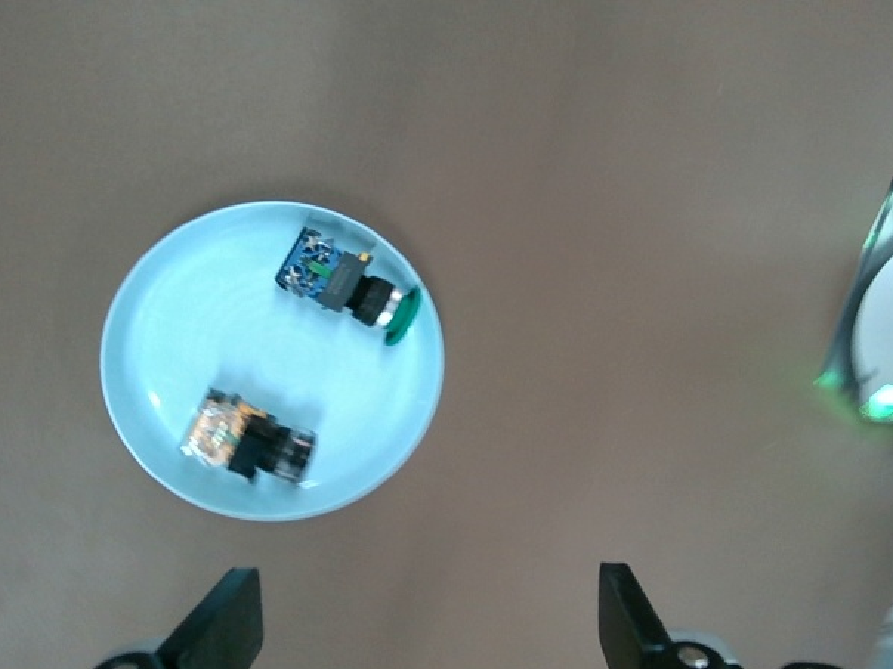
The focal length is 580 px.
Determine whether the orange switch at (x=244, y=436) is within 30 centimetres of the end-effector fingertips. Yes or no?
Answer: yes
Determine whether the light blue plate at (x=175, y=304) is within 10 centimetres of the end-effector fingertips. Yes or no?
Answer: no
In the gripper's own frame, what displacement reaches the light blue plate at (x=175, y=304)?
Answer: 15.1 centimetres to the left, 8.0 centimetres up, 15.5 centimetres forward
